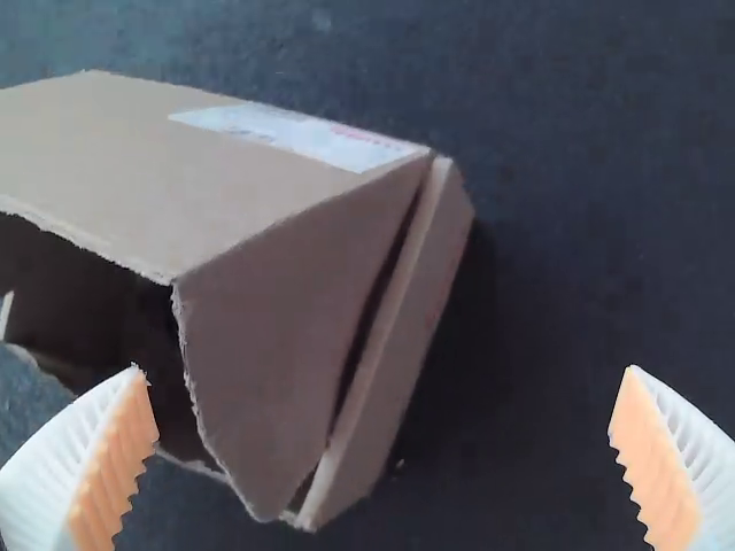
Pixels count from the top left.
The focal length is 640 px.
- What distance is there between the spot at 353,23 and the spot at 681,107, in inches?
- approx. 6.9in
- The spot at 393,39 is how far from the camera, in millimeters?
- approx. 303mm
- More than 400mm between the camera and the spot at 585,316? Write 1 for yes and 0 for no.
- 0
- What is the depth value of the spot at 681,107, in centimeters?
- approx. 26.2cm
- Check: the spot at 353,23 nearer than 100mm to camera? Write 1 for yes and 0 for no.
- 0
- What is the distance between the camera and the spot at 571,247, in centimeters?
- approx. 27.2cm
